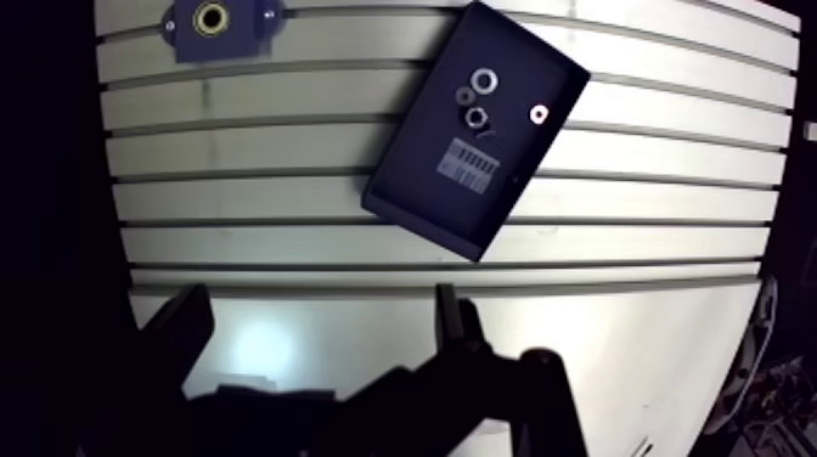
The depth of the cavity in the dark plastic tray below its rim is 22 millimeters.
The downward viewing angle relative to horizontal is 71 deg.
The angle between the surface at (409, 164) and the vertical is 87 deg.
